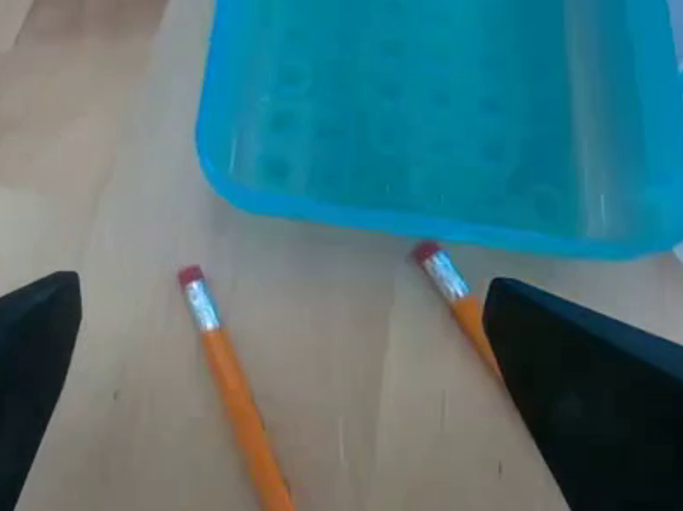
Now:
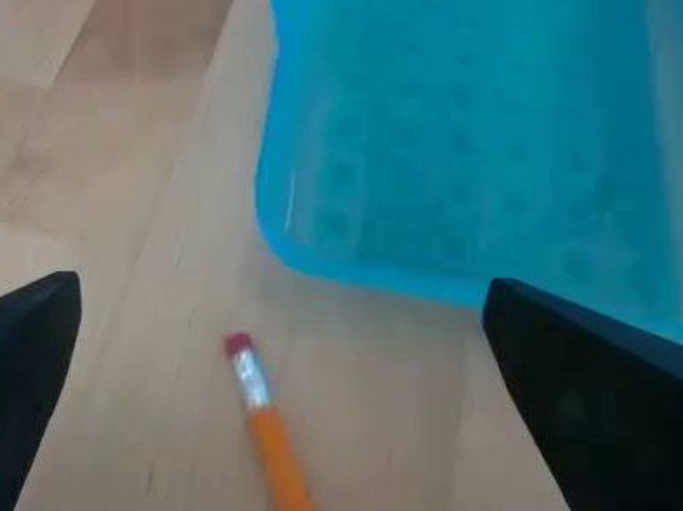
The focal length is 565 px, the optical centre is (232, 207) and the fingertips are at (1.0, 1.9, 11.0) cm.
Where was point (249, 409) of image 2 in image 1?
[201, 330]
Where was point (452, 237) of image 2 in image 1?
[384, 174]
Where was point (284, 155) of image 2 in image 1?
[226, 108]
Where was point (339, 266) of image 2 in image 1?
[281, 205]
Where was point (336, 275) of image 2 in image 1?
[279, 213]
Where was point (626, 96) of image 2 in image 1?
[542, 49]
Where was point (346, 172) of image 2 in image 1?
[286, 121]
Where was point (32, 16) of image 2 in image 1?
out of view
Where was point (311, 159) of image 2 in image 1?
[254, 110]
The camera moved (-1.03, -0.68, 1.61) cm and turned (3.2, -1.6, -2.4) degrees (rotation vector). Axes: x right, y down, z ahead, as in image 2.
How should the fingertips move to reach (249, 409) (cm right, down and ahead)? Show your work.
Same point in image 1: (201, 330)
Lens distortion: small
With the camera's turn undone = (201, 330) rotated by (-3.2, 1.6, 2.4) degrees = (211, 362)
Parallax in y = 362 − 409 = -47 px
Pixels from centre = 362 − 207 = 155 px
Depth = (focal length × move down − pixels from centre × move ahead) ÷ parallax = (565 × (-0.68) − 155 × 1.61) ÷ (-47) = (-384.2 − 249.55) ÷ (-47) = -633.75 ÷ (-47) = 13.5 cm
Right of the camera = (x − centre x) × depth ÷ focal length = (249 − 232) × 13.5 ÷ 565 = 0.4 cm
Down from the camera = (y − centre y) × depth ÷ focal length = (409 − 207) × 13.5 ÷ 565 = 4.8 cm
From the fingertips = (right, down, depth) − fingertips = (0.4, 4.8, 13.5) − (1.0, 1.9, 11.0) = (-0.6, 2.9, 2.5) cm
Would closing now pinch that exact spot? no
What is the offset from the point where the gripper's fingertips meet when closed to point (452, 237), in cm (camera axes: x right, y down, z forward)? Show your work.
Same point in image 1: (384, 174)
Lens distortion: small
With the camera's turn undone = (384, 174) rotated by (-3.2, 1.6, 2.4) degrees = (401, 212)
Parallax in x = 401 − 452 = -51 px
Pixels from centre = 401 − 232 = 169 px
Depth = (focal length × move right − pixels from centre × move ahead) ÷ parallax = (565 × (-1.03) − 169 × 1.61) ÷ (-51) = (-581.95 − 272.09) ÷ (-51) = -854.04 ÷ (-51) = 16.7 cm
Right of the camera = (x − centre x) × depth ÷ focal length = (452 − 232) × 16.7 ÷ 565 = 6.5 cm
Down from the camera = (y − centre y) × depth ÷ focal length = (237 − 207) × 16.7 ÷ 565 = 0.9 cm
From the fingertips = (right, down, depth) − fingertips = (6.5, 0.9, 16.7) − (1.0, 1.9, 11.0) = (5.5, -1.0, 5.7) cm
Would closing now pinch that exact spot? no
